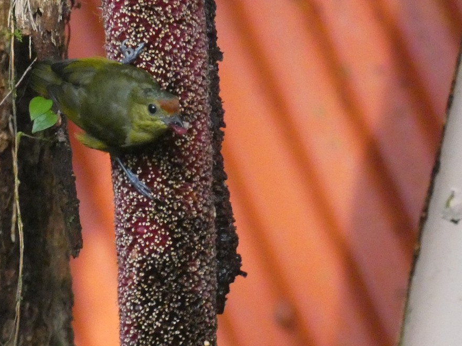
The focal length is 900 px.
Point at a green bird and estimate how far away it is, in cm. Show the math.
Position in the image: (110, 104)
Edges: (36, 65), (184, 133)
Span in the image = √((184 - 36)² + (133 - 65)²) = 163 px
Physical span ≈ 8.8 cm
Distance from the camera = focal length · physical span / span in the image = 900 · 8.8 / 163 = 48.6 cm
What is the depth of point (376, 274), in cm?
61.6
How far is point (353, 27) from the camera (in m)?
0.611
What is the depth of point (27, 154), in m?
0.536
